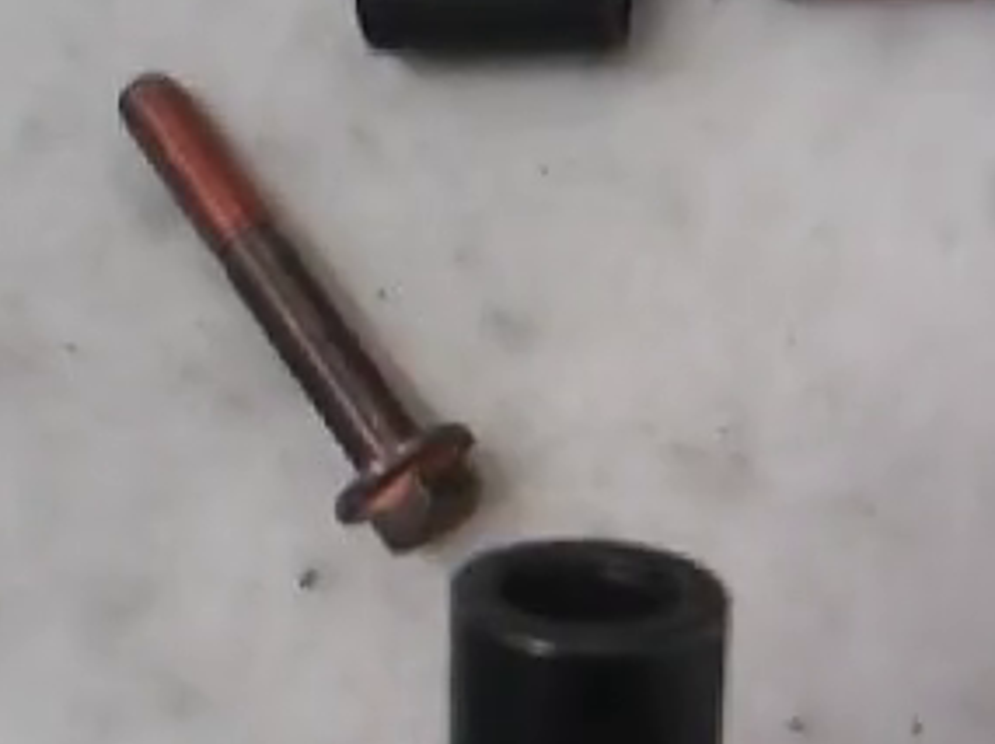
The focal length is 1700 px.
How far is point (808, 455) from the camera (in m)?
0.218
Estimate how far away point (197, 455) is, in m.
0.228
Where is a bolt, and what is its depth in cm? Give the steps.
Location: (417, 490)
Endpoints: (168, 190), (449, 528)
Span in the image = √((449 - 168)² + (528 - 190)²) = 440 px
Real span ≈ 5.8 cm
Depth = focal length · real span / span in the image = 1700 · 5.8 / 440 = 22.4 cm
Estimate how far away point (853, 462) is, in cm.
21.7
